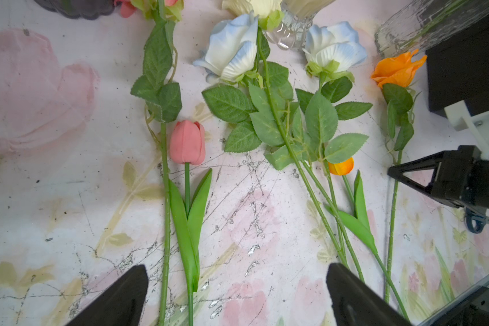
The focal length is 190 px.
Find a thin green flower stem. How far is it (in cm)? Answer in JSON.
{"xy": [395, 188], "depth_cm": 33.9}
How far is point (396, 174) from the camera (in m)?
0.32
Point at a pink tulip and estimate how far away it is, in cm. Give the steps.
Location: (188, 134)
Edges: (186, 162), (190, 121)
Size in pixels = √((190 - 186)² + (162 - 121)²) = 41 px
True size ≈ 3.9 cm
Distance = focal length × true size / size in pixels = 190 × 3.9 / 41 = 18.1 cm
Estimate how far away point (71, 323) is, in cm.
6.2
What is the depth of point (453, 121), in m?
0.27
